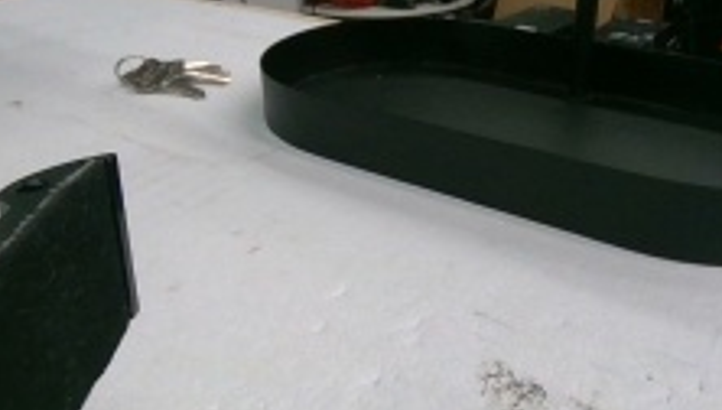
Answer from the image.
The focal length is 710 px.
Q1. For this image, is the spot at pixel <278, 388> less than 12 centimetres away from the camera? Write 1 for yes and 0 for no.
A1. 0

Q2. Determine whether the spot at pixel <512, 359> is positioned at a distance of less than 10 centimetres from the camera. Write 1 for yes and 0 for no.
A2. 0

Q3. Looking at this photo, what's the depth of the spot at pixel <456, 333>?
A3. Approximately 21.4 centimetres.

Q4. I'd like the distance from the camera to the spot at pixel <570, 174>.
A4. That's 25.4 centimetres.

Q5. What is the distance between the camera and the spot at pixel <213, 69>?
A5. I'd say 44.9 centimetres.

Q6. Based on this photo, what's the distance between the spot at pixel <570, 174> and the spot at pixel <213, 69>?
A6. ~26.9 centimetres

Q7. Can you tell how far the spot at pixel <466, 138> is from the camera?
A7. That's 27.5 centimetres.

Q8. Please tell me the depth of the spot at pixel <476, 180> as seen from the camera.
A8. About 28.0 centimetres.

